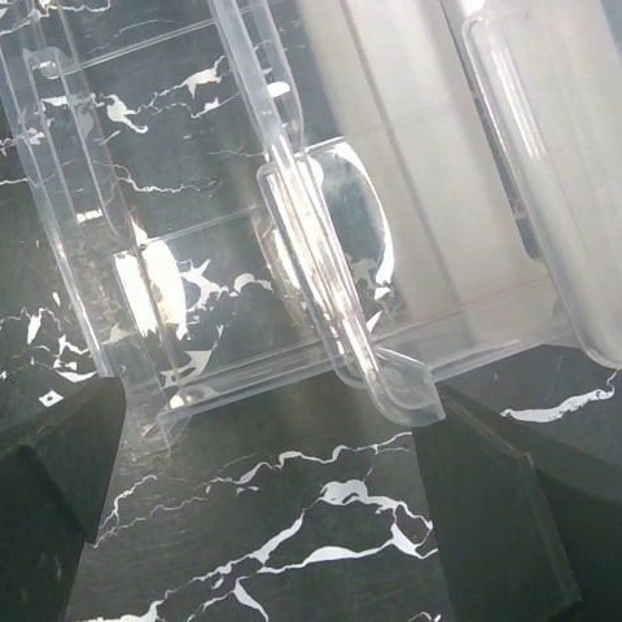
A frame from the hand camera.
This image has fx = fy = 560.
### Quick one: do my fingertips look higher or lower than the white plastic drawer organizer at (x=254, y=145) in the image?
The fingertips are lower in the image.

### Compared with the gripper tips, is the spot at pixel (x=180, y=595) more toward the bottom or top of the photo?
The spot at pixel (x=180, y=595) is closer to the bottom edge than the gripper tips.

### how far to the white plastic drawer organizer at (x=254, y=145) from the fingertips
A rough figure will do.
Something like 136 millimetres.

